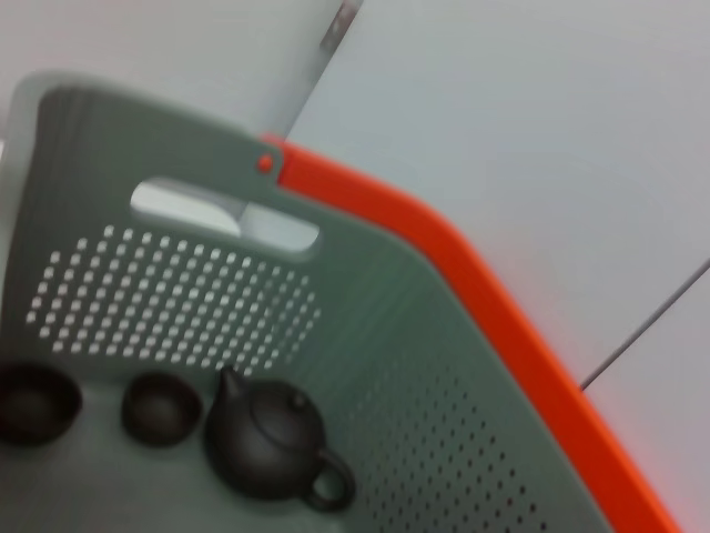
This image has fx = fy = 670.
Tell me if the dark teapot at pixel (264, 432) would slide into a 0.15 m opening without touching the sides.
Yes
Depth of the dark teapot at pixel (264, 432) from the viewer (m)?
0.400
